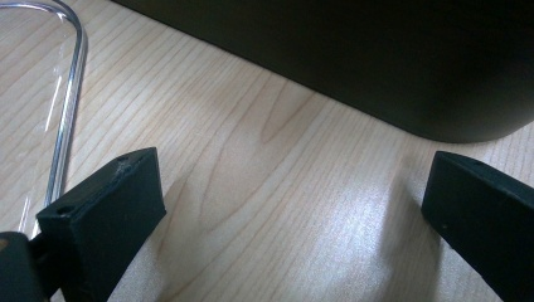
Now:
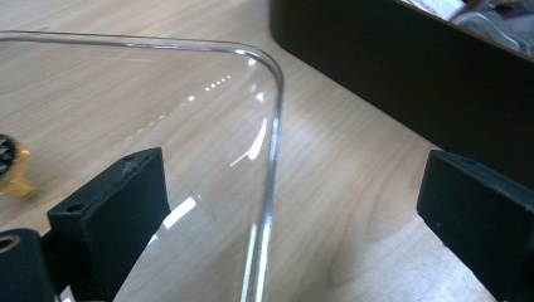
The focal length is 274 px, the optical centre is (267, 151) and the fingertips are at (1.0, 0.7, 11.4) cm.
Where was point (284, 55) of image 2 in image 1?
[92, 0]
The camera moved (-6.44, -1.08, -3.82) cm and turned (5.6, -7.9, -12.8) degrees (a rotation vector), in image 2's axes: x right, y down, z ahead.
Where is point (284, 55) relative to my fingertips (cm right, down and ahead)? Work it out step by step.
In image 1: (92, 0)
Lens distortion: small
With the camera's turn undone = (92, 0) rotated by (-5.6, 7.9, 12.8) degrees = (178, 15)
Shift in x = 178 − 284 = -106 px
Pixels from centre = 178 − 267 = -89 px
Depth = (focal length × move right − pixels from centre × move ahead) ÷ shift = (274 × (-6.44) − (-89) × (-3.82)) ÷ (-106) = (-1764.56 − 339.98) ÷ (-106) = -2104.54 ÷ (-106) = 19.9 cm
Right of the camera = (x − centre x) × depth ÷ focal length = (284 − 267) × 19.9 ÷ 274 = 1.2 cm
Down from the camera = (y − centre y) × depth ÷ focal length = (55 − 151) × 19.9 ÷ 274 = -7.0 cm
From the fingertips = (right, down, depth) − fingertips = (1.2, -7.0, 19.9) − (1.0, 0.7, 11.4) = (0.2, -7.7, 8.5) cm
Between the fingers? no
